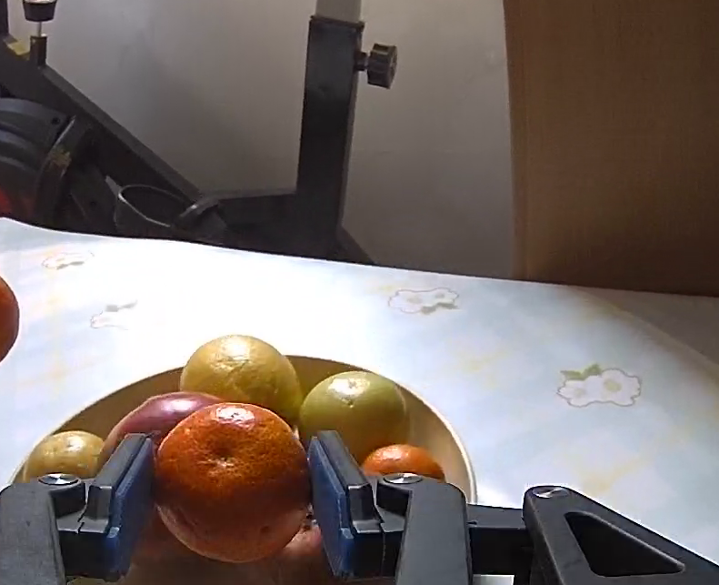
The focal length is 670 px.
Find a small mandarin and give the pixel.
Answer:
[404,461]

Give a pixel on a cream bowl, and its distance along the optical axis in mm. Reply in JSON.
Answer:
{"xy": [432, 414], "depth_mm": 290}

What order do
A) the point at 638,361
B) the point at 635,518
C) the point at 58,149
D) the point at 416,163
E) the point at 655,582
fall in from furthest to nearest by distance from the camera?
the point at 416,163 → the point at 58,149 → the point at 638,361 → the point at 635,518 → the point at 655,582

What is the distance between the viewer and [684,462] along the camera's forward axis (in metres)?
0.282

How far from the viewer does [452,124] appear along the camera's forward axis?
106.7cm

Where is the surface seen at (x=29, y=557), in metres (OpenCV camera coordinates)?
(-0.038, 0.032, 0.070)

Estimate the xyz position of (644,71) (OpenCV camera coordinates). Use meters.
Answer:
(0.186, -0.136, 0.389)

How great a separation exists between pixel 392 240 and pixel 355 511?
1090mm

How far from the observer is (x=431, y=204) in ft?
3.727

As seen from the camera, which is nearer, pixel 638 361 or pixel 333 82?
pixel 638 361

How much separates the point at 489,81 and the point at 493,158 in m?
0.125

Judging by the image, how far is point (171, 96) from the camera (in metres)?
1.198

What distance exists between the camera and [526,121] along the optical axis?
435mm

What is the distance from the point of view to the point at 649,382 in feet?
1.108

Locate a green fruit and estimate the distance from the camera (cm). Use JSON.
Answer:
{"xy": [354, 409], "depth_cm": 27.4}

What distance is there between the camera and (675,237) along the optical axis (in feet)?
1.415

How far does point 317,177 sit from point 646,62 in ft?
1.740

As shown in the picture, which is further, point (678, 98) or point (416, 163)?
point (416, 163)

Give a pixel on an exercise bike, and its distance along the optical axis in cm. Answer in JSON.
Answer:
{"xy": [100, 146], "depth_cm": 94.9}

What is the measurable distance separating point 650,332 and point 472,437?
0.142 m

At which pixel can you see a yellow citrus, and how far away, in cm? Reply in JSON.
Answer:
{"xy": [241, 373], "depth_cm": 28.3}

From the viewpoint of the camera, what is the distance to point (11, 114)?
3.128 ft
